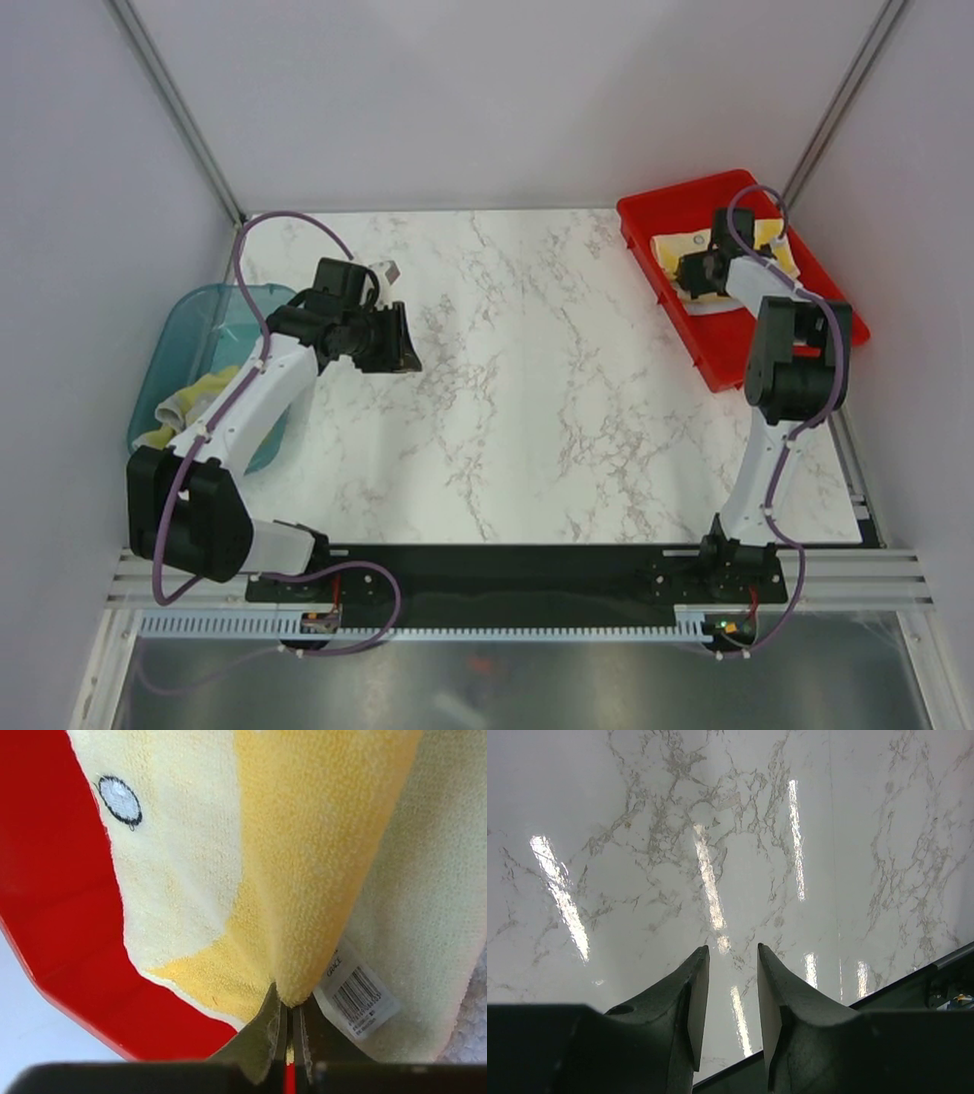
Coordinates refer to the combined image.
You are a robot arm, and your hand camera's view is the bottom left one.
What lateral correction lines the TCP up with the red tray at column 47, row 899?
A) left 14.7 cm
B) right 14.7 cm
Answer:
A
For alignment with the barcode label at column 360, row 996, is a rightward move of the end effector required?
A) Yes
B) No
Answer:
A
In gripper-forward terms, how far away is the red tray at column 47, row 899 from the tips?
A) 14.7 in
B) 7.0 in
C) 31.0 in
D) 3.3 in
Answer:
D
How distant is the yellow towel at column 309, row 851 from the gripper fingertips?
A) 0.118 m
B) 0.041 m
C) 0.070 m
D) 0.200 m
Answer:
C
